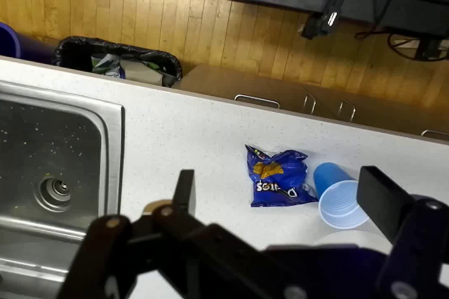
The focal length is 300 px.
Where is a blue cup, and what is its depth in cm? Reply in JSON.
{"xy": [343, 215], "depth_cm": 54.2}
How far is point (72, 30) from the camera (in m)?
1.382
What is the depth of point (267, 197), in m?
0.606
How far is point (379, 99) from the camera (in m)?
1.340
